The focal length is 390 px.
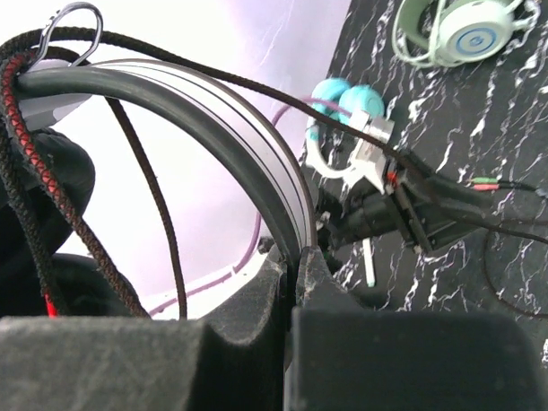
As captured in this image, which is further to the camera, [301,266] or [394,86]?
[394,86]

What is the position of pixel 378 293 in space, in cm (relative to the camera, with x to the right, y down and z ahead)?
(18.2, 15.4, 66.1)

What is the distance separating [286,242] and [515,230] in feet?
1.630

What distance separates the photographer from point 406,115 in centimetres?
66.4

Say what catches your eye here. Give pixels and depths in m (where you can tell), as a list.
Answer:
- headband (197,109): 0.115 m
- braided red-and-black cord (18,123)

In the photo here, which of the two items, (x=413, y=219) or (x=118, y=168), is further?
(x=118, y=168)

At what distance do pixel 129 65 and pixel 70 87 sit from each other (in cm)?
1.9

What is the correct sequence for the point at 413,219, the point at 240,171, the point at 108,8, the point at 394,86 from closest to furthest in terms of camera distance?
1. the point at 240,171
2. the point at 413,219
3. the point at 108,8
4. the point at 394,86

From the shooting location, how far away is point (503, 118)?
0.529 meters

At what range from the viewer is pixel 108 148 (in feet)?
2.259

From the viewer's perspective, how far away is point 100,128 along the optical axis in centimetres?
67.3

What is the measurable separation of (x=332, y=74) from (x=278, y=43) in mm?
131

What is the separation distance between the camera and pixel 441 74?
0.621 metres

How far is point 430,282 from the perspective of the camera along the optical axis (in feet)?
1.922

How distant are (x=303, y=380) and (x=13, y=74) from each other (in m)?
0.138

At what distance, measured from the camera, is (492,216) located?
40.0 cm

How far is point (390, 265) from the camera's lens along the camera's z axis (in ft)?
2.135

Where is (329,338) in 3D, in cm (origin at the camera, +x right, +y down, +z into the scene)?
(0.5, 1.1, 3.2)
